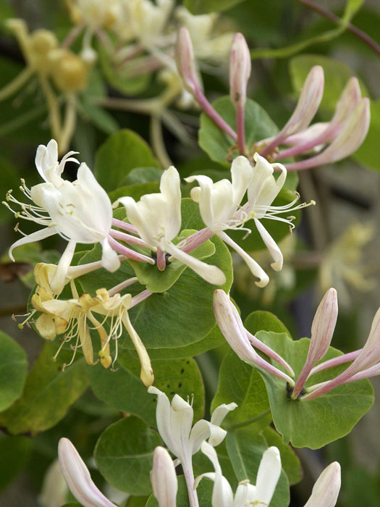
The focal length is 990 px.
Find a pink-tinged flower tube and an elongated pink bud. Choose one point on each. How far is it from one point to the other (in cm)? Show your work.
Pink-tinged flower tube: at (239, 82), depth ≈ 39.0 cm
Elongated pink bud: at (319, 337), depth ≈ 31.9 cm
Offset in the image plane ≈ 9.7 cm
Depth offset = 39.0 − 31.9 = 7.1 cm
Total distance = √(offset in the image plane² + depth offset²) = √(9.7² + 7.1²) = 12.0 cm
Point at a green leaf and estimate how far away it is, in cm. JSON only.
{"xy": [169, 305], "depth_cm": 32.5}
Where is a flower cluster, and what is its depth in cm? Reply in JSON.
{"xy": [125, 237], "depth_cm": 31.0}
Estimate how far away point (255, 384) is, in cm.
34.6
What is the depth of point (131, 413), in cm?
36.7
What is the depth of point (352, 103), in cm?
38.3
